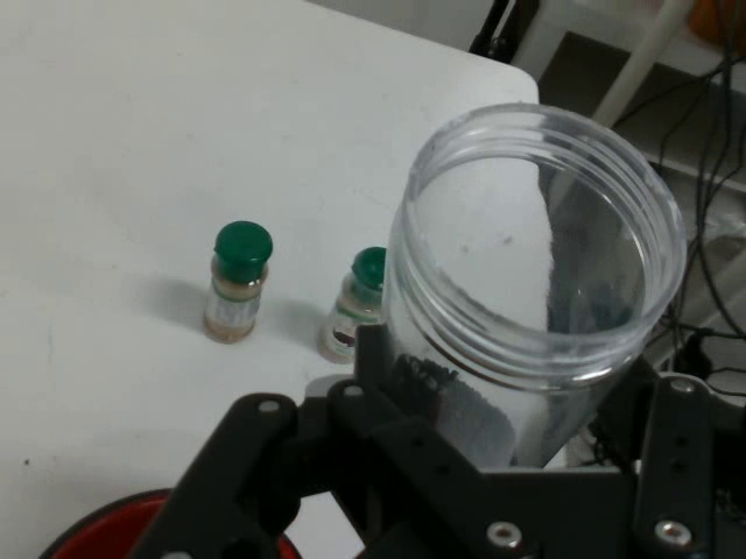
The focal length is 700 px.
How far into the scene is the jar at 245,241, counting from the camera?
45.3 cm

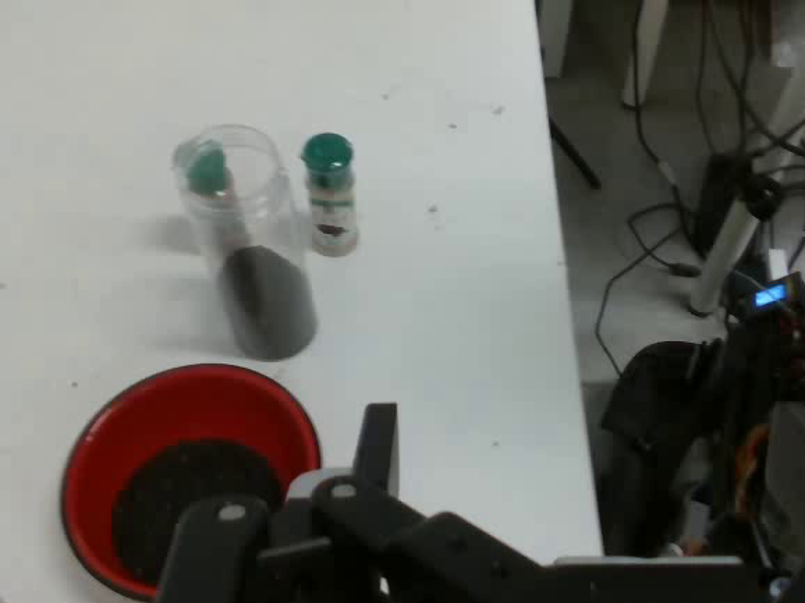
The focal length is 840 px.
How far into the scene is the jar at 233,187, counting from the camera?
50.3 cm

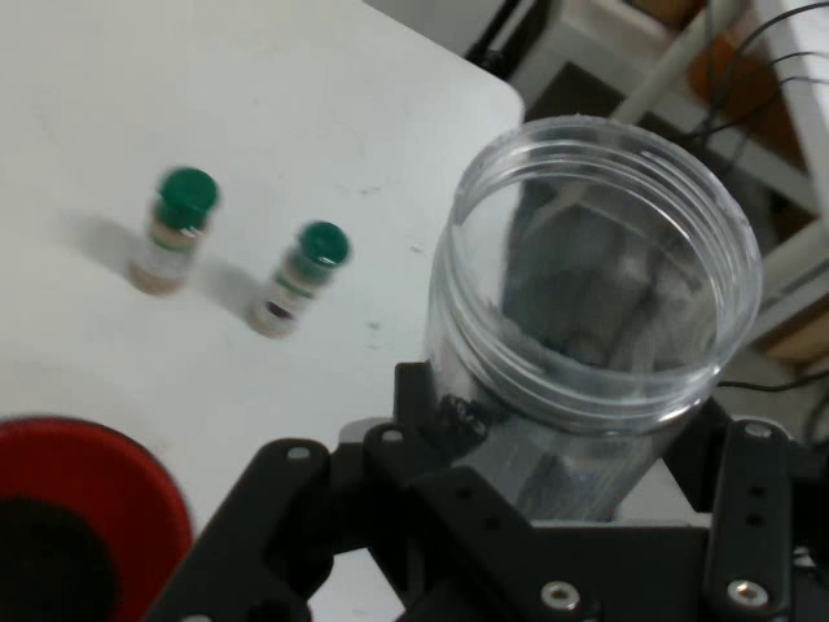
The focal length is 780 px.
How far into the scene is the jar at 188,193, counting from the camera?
48.3 cm

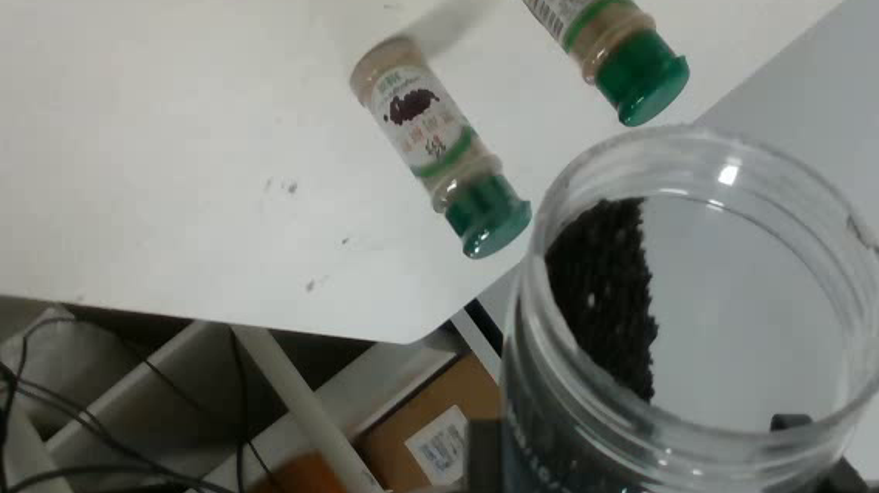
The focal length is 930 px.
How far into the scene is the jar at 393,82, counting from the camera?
42.5 cm

